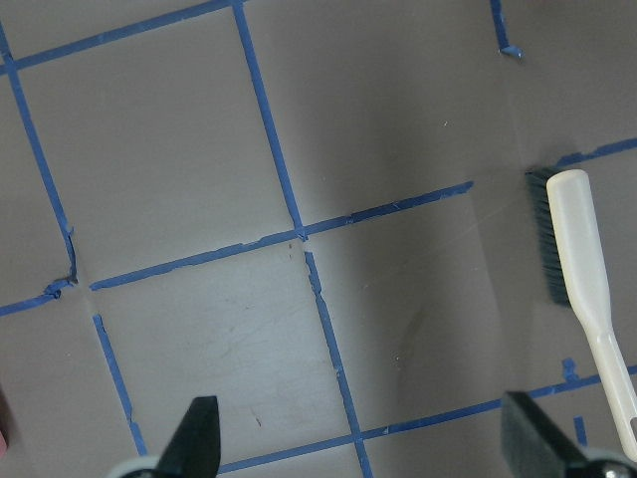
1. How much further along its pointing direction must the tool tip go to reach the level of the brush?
270 mm.
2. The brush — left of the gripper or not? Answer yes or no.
No.
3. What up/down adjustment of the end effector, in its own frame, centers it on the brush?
Up 70 mm.
